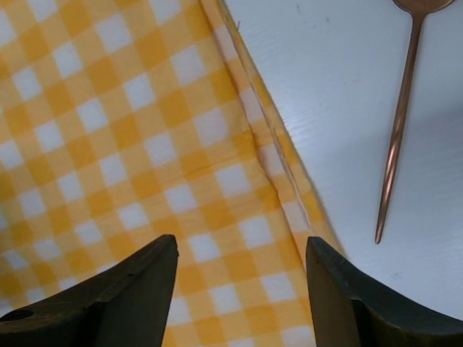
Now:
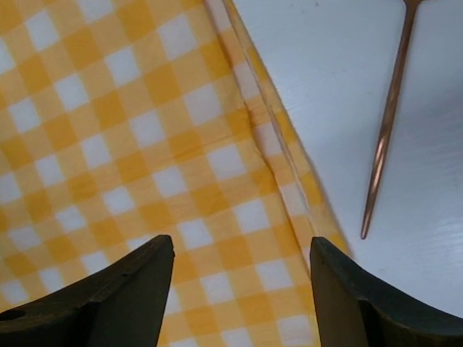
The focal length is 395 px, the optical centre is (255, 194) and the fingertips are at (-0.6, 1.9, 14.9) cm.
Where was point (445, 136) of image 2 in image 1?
[457, 141]
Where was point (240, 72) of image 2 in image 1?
[245, 98]
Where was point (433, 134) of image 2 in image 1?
[444, 139]
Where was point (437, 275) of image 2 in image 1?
[451, 279]
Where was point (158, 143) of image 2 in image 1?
[170, 163]
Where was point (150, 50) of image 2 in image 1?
[164, 77]
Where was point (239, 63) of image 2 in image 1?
[244, 89]
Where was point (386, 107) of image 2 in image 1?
[396, 115]
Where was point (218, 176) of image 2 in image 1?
[226, 193]
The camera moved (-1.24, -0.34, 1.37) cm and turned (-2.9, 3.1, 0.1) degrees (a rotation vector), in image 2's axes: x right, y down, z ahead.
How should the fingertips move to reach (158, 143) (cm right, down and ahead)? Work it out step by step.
Match in image 1: (170, 163)
Lens distortion: small
Without the rotation = (170, 163) rotated by (2.9, -3.1, -0.1) degrees = (147, 142)
Parallax in x = 147 - 158 = -11 px
Pixels from centre = 147 - 255 = -108 px
Depth = (focal length · move right - pixels from centre · move ahead) / parallax = (395 · (-1.24) - (-108) · 1.37) / (-11) = (-489.8 - (-147.96)) / (-11) = -341.84 / (-11) = 31.1 cm
Right of the camera = (x - centre x) · depth / focal length = (158 - 255) · 31.1 / 395 = -7.6 cm
Down from the camera = (y - centre y) · depth / focal length = (143 - 194) · 31.1 / 395 = -4.0 cm
From the fingertips = (right, down, depth) - fingertips = (-7.6, -4.0, 31.1) - (-0.6, 1.9, 14.9) = (-7.0, -5.9, 16.2) cm
Would the fingertips close on that exact spot? no
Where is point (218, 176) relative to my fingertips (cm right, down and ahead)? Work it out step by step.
Match in image 1: (226, 193)
Lens distortion: small
Without the rotation = (226, 193) rotated by (2.9, -3.1, -0.1) degrees = (204, 173)
Parallax in x = 204 - 218 = -14 px
Pixels from centre = 204 - 255 = -51 px
Depth = (focal length · move right - pixels from centre · move ahead) / parallax = (395 · (-1.24) - (-51) · 1.37) / (-14) = (-489.8 - (-69.87)) / (-14) = -419.93 / (-14) = 30.0 cm
Right of the camera = (x - centre x) · depth / focal length = (218 - 255) · 30.0 / 395 = -2.8 cm
Down from the camera = (y - centre y) · depth / focal length = (176 - 194) · 30.0 / 395 = -1.4 cm
From the fingertips = (right, down, depth) - fingertips = (-2.8, -1.4, 30.0) - (-0.6, 1.9, 14.9) = (-2.2, -3.3, 15.1) cm
Would the fingertips close on that exact spot? no
